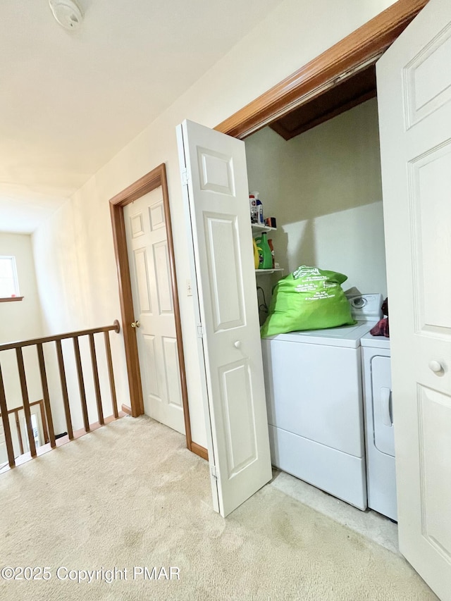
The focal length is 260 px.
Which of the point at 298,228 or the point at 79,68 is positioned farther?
the point at 298,228

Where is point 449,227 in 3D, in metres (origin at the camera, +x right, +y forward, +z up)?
(0.69, 0.81, 0.22)

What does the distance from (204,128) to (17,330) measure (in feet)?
15.8

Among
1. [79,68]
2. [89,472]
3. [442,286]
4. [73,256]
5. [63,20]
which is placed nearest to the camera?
[442,286]

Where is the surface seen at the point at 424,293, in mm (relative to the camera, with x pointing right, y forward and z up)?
(675, 897, 24)

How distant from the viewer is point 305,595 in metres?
1.01

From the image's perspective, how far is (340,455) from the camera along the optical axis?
4.57 ft

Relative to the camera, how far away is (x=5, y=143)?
1995 millimetres

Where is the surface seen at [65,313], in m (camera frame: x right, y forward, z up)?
(-2.26, 3.74, -0.18)

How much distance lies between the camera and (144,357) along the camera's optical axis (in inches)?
101

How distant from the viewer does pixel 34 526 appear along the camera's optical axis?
1429mm

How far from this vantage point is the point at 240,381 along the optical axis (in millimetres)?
1438

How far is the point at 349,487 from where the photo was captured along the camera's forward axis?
1.37 meters

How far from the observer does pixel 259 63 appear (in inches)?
51.3

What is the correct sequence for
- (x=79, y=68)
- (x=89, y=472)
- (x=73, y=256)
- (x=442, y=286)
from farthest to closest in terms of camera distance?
(x=73, y=256)
(x=89, y=472)
(x=79, y=68)
(x=442, y=286)

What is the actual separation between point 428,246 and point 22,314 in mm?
5464

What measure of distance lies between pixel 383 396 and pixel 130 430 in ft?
6.87

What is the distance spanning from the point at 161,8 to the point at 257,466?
2.30 m

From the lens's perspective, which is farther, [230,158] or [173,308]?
[173,308]

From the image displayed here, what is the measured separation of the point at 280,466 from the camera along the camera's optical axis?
168 cm

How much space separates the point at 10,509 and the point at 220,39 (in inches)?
112

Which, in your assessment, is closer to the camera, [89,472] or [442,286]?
[442,286]

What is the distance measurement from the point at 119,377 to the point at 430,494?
103 inches
